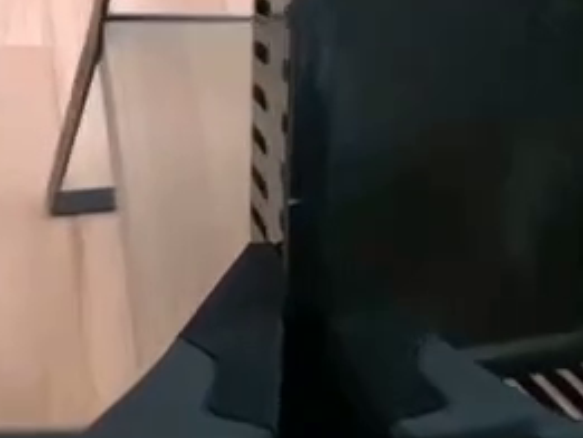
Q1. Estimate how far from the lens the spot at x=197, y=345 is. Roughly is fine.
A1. 7 cm.

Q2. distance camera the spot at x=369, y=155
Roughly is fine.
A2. 16 cm.

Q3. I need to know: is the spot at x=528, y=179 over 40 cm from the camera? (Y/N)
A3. N.

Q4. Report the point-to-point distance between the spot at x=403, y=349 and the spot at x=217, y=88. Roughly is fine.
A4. 12 cm.

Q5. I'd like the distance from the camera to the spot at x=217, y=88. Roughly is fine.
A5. 18 cm.

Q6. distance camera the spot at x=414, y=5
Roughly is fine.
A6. 16 cm.

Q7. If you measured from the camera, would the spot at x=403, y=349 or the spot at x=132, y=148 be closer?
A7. The spot at x=403, y=349.

